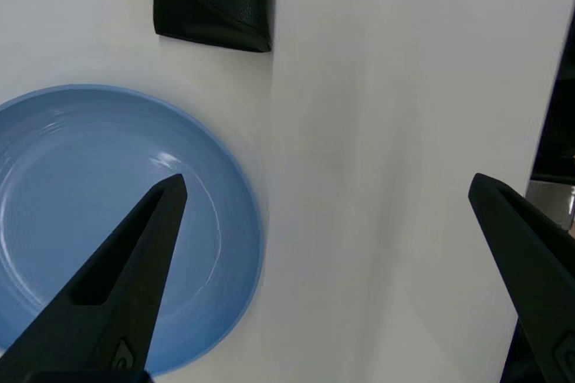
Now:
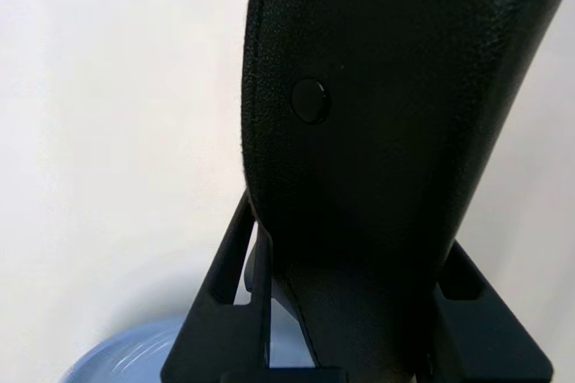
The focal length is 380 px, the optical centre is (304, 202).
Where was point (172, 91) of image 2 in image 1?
out of view
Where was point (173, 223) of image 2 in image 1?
[25, 43]
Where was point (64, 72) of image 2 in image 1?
out of view
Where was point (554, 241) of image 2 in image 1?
[312, 20]
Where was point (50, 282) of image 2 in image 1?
out of view
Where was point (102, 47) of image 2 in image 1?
out of view
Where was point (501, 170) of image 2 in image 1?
out of view
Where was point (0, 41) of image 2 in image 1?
out of view
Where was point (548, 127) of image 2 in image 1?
out of view
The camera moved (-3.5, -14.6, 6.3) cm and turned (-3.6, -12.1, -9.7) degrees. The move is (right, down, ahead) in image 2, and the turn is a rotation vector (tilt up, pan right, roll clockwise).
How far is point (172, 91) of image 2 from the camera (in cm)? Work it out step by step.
Match in image 1: out of view, so can't triangulate
Depth ~ 16.8 cm
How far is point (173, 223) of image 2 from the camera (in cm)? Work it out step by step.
Match in image 1: (25, 43)
Lens distortion: small
Without the rotation = (25, 43) rotated by (3.6, 12.1, 9.7) degrees = (156, -1)
Shift in y = -1 - 223 = -224 px
Pixels from centre = -1 - 202 = -203 px
Depth = (focal length * move down - pixels from centre * move ahead) / shift = (380 * (-14.6) - (-203) * 6.3) / (-224) = (-5548 - (-1278.9)) / (-224) = -4269.1 / (-224) = 19.1 cm
